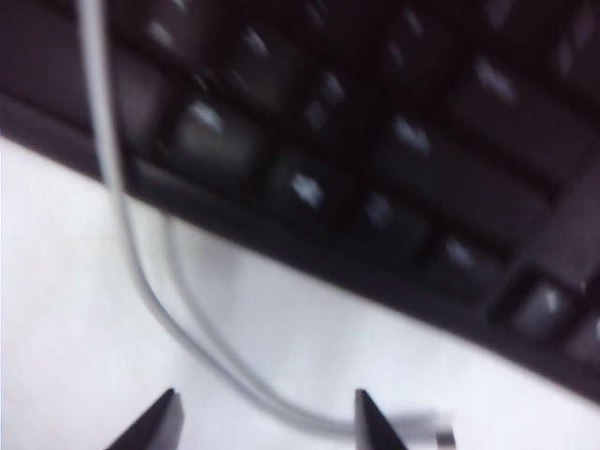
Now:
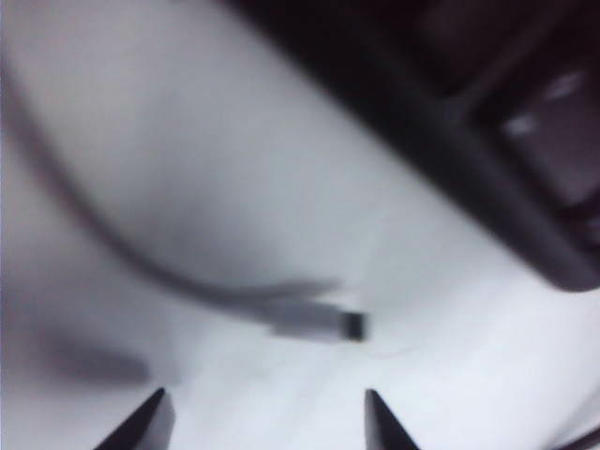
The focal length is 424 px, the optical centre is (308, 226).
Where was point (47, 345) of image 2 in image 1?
out of view
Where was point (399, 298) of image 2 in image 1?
out of view
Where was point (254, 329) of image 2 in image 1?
out of view
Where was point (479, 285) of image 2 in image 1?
out of view
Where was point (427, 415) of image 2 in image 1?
out of view
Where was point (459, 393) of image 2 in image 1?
out of view
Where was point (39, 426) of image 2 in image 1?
out of view
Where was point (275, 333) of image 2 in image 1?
out of view
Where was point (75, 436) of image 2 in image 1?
out of view
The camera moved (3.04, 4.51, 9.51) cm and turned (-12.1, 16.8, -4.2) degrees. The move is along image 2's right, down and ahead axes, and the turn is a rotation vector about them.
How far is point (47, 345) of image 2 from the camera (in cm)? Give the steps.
Same point in image 1: out of view, so can't triangulate
Depth by eye ≈ 9.1 cm
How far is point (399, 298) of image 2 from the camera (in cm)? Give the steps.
Same point in image 1: out of view, so can't triangulate
Depth by eye ≈ 11.5 cm
